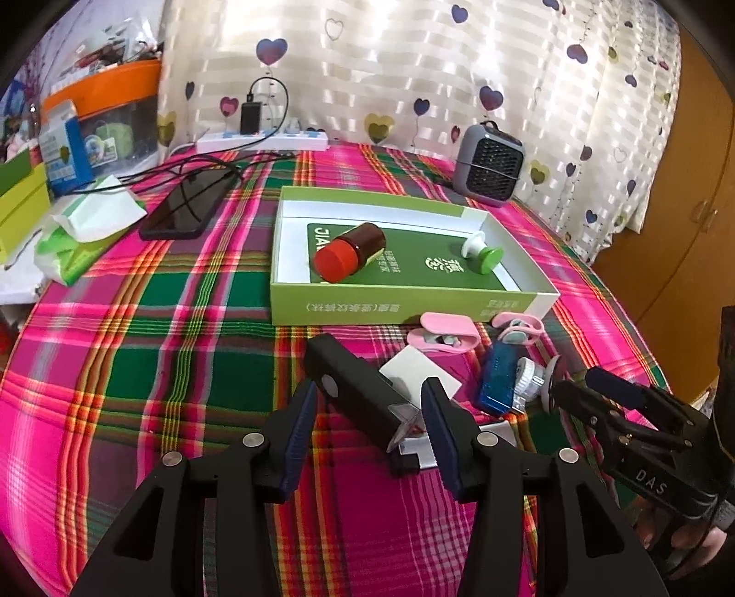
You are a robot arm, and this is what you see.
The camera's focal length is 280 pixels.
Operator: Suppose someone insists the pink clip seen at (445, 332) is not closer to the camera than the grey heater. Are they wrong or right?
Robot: wrong
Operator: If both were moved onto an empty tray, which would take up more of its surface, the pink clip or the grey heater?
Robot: the grey heater
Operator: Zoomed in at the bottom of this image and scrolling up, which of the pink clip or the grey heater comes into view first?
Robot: the pink clip
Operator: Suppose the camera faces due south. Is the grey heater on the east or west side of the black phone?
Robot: west
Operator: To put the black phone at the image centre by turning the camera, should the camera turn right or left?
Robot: left
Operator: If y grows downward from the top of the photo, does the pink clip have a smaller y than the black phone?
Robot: no
